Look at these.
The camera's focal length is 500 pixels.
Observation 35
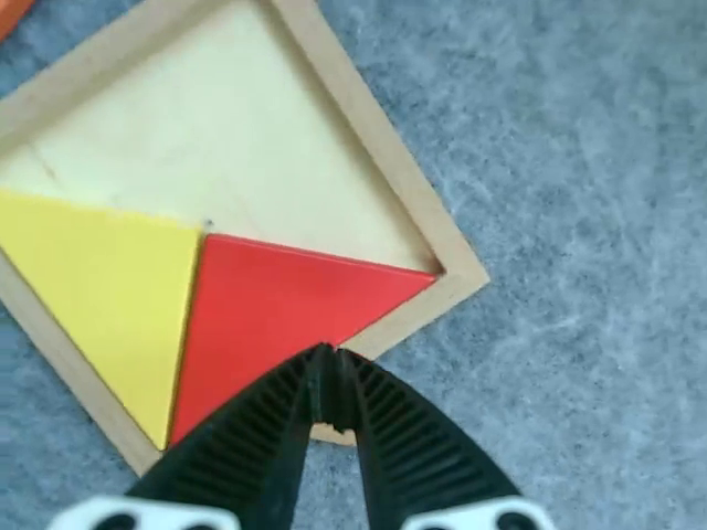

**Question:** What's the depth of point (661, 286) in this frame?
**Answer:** 15.8 cm

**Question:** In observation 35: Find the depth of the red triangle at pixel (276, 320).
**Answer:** 14.4 cm

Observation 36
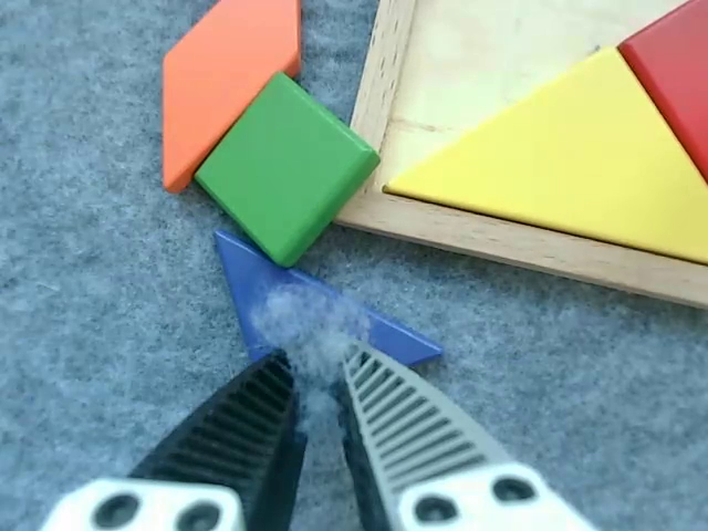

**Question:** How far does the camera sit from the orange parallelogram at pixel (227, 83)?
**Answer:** 12.6 cm

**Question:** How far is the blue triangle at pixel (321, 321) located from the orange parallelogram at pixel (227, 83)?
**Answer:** 6.4 cm

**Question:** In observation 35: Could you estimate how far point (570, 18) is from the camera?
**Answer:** 14.9 cm

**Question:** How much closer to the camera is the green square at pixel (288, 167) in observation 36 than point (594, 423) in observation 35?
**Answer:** 4.2 cm

